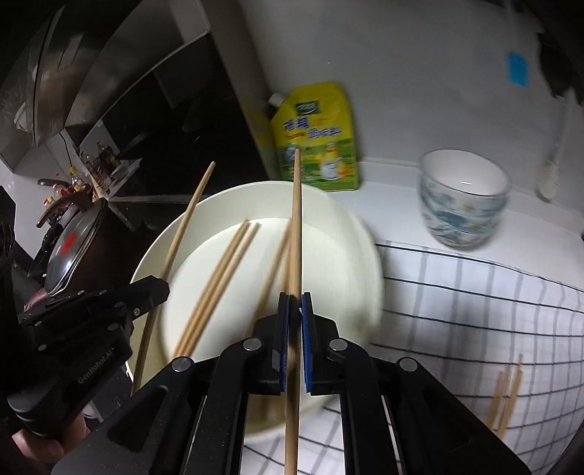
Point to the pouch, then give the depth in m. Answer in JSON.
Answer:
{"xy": [318, 139], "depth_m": 0.314}

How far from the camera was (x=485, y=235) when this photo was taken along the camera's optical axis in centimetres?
18.9

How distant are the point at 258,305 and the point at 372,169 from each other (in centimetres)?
27.1

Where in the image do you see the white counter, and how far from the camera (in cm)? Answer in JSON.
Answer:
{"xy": [394, 175], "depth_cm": 32.4}

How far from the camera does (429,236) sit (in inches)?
10.37

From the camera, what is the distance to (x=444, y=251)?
8.84 inches

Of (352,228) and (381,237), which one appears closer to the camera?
(352,228)

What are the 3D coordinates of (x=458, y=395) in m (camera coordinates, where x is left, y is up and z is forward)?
(-0.167, -0.147, 0.144)

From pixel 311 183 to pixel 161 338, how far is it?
324mm

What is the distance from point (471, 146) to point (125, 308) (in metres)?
0.424

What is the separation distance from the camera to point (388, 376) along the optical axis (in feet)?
0.221

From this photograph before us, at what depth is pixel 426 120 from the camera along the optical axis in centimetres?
23.6

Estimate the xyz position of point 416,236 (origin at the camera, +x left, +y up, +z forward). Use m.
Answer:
(-0.166, 0.017, 0.271)

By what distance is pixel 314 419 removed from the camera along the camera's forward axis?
0.571 feet

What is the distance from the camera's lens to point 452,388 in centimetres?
15.1

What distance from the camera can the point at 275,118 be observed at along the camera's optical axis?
0.310 metres

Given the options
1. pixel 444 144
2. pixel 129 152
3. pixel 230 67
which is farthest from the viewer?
pixel 129 152

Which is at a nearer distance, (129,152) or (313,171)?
(313,171)

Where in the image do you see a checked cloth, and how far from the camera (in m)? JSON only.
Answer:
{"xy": [475, 300], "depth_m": 0.192}

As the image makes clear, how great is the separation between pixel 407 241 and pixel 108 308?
1.043 feet
